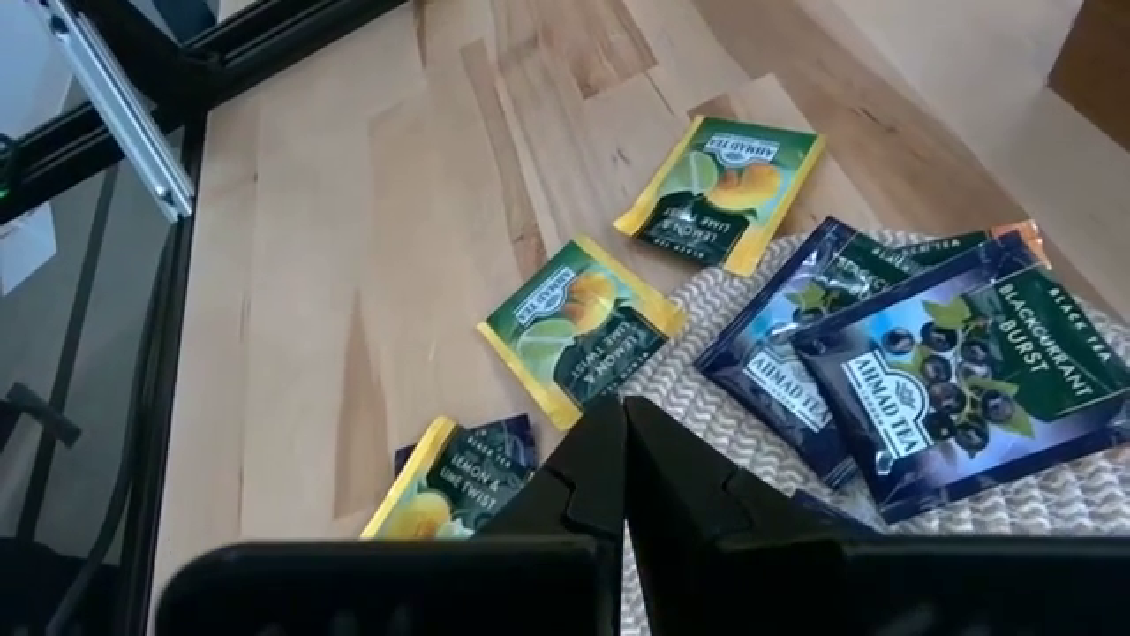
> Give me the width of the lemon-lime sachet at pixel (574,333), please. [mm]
Close to 65 mm.
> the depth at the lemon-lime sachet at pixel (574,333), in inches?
Estimated at 9.4 in.
